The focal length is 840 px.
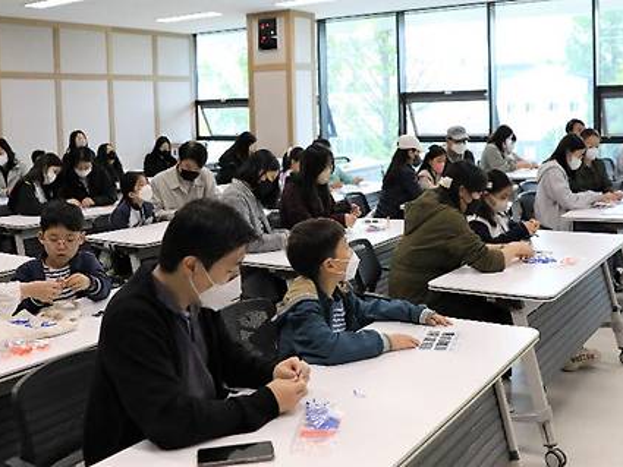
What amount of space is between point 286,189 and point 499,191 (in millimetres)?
1575

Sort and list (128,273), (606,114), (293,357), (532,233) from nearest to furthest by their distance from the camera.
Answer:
(293,357) < (532,233) < (128,273) < (606,114)

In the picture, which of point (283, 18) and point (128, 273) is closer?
point (128, 273)

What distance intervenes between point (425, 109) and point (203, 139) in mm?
4225

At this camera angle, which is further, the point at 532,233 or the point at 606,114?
the point at 606,114

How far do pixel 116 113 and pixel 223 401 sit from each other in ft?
37.8

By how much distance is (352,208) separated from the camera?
5.93 m

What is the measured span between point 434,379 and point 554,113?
9.39 meters

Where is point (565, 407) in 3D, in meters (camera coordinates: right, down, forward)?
(1.27, 0.87, 4.19)

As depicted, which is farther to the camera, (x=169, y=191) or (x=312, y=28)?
(x=312, y=28)

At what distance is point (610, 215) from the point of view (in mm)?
5777

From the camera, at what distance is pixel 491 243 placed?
173 inches

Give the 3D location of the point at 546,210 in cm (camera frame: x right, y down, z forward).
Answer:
(172, -17, 616)

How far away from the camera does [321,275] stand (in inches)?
107

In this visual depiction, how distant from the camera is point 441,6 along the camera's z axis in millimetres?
11413

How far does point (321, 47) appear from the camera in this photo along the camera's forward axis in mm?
12882

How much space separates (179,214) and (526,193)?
4.95 meters

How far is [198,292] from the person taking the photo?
78.5 inches

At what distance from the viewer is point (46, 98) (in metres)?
12.0

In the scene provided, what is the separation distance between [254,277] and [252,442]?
2594 mm

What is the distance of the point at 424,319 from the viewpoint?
3.04 meters

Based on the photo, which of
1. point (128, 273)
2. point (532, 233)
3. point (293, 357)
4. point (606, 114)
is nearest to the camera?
point (293, 357)

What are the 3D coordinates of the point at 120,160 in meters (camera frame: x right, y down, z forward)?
(-2.95, -1.14, 13.08)
